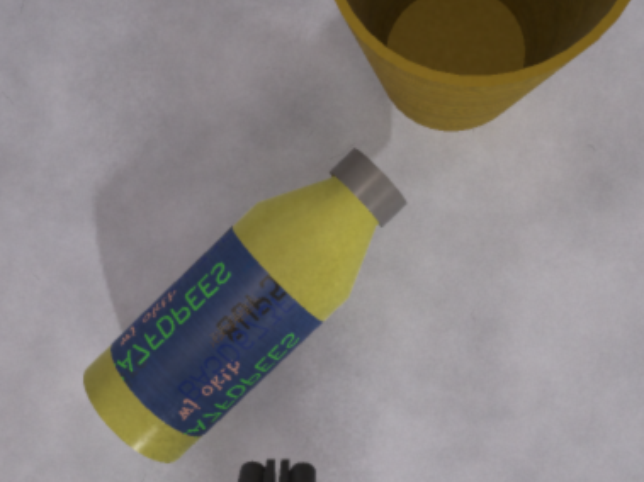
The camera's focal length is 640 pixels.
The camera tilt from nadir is 9°.
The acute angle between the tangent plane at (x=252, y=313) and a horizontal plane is 18°.
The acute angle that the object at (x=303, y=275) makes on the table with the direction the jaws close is 44°.
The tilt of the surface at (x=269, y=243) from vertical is 76°.
